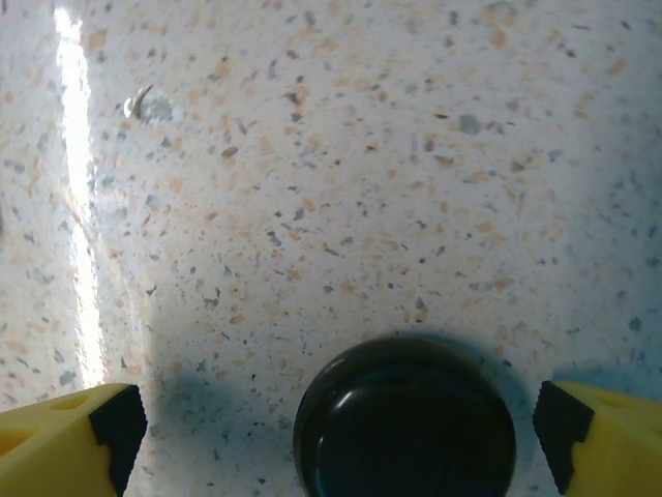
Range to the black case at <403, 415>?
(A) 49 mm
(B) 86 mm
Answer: (B)
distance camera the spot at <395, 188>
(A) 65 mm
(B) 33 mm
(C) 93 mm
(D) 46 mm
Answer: (C)
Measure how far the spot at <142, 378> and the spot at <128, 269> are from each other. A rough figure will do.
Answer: 29 mm
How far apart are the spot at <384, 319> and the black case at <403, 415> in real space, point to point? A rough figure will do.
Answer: 23 mm
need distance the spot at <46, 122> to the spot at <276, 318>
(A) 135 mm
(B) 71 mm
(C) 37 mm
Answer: (B)
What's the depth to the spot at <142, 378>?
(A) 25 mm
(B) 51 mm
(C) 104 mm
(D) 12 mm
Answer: (C)
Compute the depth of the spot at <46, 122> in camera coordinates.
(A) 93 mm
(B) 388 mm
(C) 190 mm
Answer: (A)
